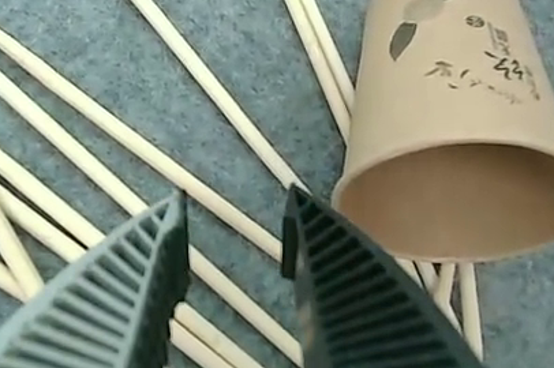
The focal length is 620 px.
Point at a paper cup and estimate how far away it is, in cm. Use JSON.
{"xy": [459, 135], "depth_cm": 15.1}
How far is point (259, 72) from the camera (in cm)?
21.8
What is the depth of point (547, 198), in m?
0.19
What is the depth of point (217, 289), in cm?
18.7
